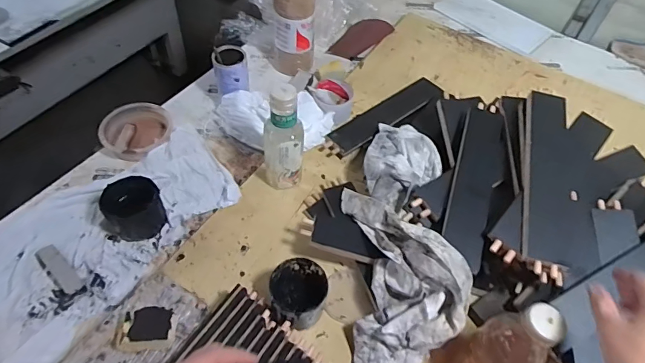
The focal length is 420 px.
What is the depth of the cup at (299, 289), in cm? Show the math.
Endpoints: (298, 257), (298, 330)
Actual size ≈ 10.3 cm
Apparent size = 330 − 257 = 73 px
Depth = focal length × actual size ÷ apparent size = 420 × 10.3 ÷ 73 = 59.3 cm
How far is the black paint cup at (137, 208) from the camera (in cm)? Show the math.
Endpoints: (99, 208), (165, 208)
Actual size ≈ 10.5 cm
Apparent size = 165 − 99 = 66 px
Depth = focal length × actual size ÷ apparent size = 420 × 10.5 ÷ 66 = 66.8 cm
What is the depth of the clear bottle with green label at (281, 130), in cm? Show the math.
Endpoints: (283, 83), (283, 189)
Actual size ≈ 16.9 cm
Apparent size = 189 − 83 = 106 px
Depth = focal length × actual size ÷ apparent size = 420 × 16.9 ÷ 106 = 67.0 cm
